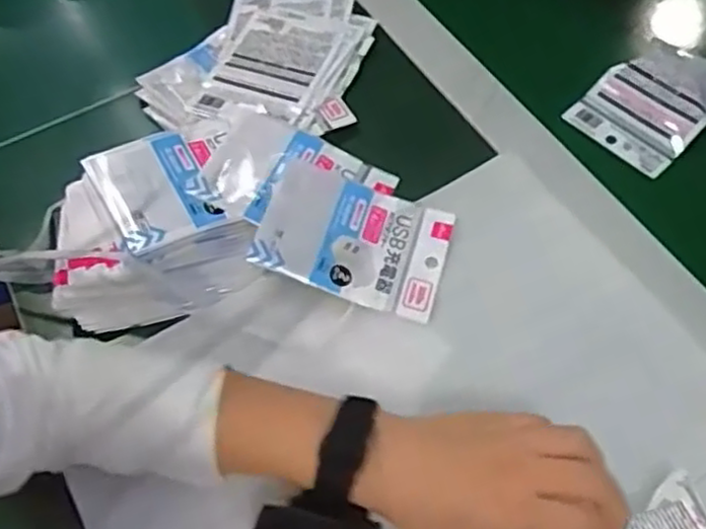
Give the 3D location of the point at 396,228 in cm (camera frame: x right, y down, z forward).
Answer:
(3.3, -2.8, 55.6)

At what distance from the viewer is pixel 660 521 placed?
1.374 ft

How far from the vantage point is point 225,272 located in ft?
1.790

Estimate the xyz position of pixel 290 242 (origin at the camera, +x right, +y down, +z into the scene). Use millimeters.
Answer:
(-46, -16, 530)

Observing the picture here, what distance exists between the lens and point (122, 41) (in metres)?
0.771

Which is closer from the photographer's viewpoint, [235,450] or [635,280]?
[235,450]

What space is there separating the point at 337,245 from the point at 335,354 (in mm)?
81

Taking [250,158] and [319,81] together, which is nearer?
[250,158]

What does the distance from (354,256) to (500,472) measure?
207mm

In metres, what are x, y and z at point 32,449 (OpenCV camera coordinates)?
(-0.181, 0.104, 0.411)

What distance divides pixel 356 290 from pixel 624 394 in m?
0.194

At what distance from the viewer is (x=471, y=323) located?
518 mm

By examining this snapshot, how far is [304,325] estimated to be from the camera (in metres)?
0.519

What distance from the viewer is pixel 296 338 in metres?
0.516

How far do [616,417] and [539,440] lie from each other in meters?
0.103

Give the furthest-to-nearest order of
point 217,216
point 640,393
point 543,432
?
point 217,216 > point 640,393 > point 543,432

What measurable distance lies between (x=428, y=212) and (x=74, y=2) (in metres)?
0.461

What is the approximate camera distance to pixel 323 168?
22.40 inches

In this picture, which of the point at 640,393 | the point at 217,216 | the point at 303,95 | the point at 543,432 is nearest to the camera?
the point at 543,432

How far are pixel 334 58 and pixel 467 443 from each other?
15.49 inches

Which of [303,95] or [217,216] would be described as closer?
[217,216]

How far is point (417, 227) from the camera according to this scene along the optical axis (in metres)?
0.557

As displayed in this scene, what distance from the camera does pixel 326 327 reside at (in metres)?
0.518
